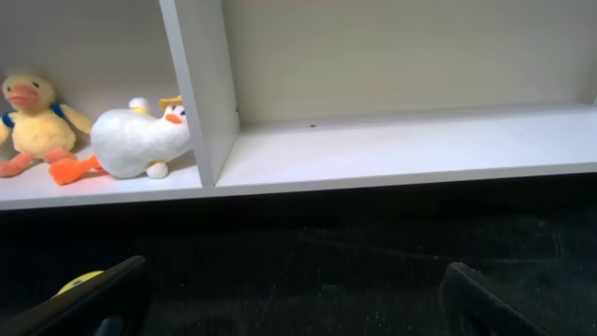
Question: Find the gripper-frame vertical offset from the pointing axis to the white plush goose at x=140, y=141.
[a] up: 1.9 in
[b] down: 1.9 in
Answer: b

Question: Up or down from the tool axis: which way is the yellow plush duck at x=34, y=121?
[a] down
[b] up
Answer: a

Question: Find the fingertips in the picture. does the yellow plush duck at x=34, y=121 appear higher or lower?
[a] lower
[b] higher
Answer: b

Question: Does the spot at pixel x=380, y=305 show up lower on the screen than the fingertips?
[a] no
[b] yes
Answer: b

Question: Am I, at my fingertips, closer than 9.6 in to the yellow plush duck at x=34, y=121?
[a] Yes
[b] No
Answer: b

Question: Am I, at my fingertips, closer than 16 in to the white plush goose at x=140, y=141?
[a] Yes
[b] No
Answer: a

